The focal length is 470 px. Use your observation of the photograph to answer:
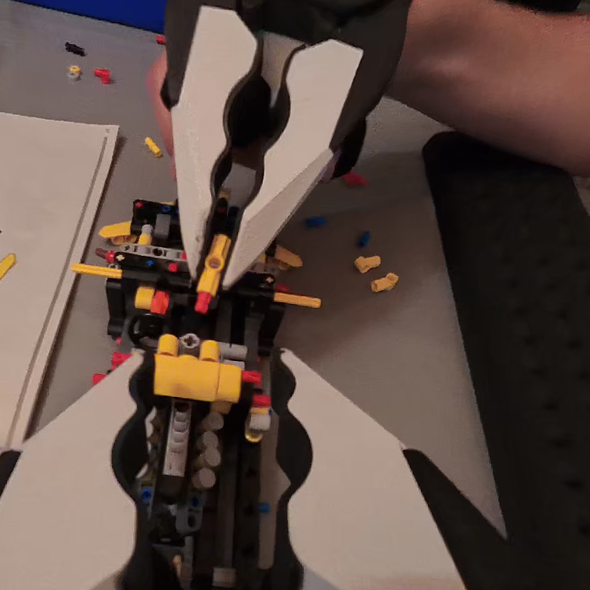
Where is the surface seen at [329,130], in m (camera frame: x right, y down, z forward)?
(0.010, -0.058, 0.200)

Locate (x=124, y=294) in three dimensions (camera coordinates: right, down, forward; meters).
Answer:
(-0.087, 0.002, 0.232)

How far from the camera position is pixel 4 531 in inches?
2.46

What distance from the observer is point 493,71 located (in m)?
0.366

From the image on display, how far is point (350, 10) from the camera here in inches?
8.36

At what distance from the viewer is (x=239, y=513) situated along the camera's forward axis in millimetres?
172

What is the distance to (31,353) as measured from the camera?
21.8cm

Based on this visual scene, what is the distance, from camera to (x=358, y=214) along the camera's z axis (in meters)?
0.370

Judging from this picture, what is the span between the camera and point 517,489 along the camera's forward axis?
0.237m

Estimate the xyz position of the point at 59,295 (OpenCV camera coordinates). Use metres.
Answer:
(-0.131, 0.002, 0.248)

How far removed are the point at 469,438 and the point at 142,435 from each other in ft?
0.707

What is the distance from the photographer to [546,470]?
0.779ft

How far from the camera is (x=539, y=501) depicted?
0.228 metres
